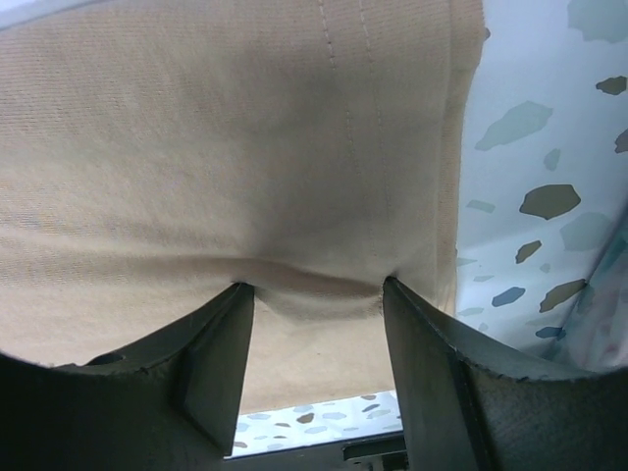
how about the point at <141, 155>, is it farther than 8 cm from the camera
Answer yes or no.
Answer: yes
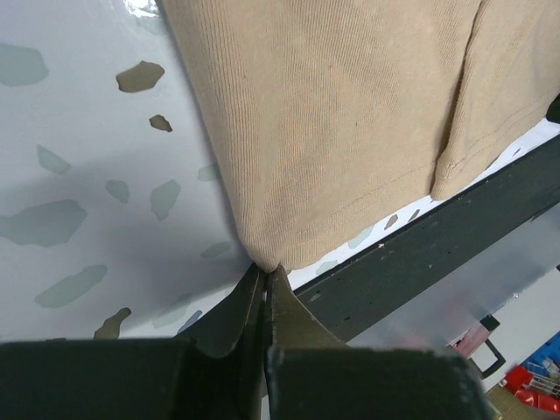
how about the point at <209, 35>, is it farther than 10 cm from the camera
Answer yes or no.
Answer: no
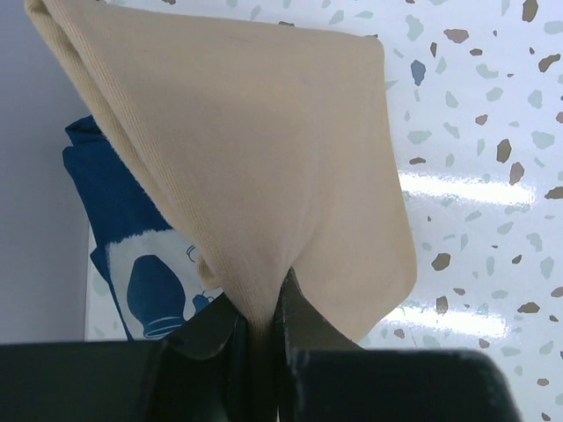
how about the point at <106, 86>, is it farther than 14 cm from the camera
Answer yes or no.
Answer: no
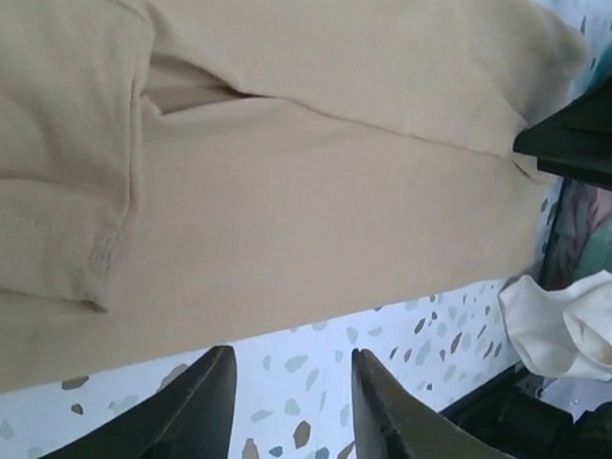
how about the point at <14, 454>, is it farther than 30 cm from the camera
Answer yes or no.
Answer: no
